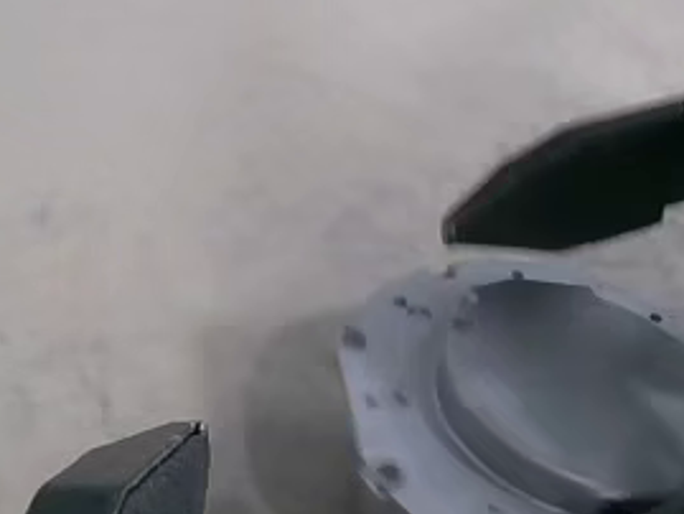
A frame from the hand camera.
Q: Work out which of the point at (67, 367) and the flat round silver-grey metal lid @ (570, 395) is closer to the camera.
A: the flat round silver-grey metal lid @ (570, 395)
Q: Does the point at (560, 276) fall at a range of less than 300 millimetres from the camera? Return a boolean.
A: true
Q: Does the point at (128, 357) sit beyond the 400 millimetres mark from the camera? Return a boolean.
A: false
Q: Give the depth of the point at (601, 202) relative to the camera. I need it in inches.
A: 7.8 inches
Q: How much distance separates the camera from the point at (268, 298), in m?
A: 0.221 metres
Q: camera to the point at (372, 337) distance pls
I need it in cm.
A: 17.3 centimetres
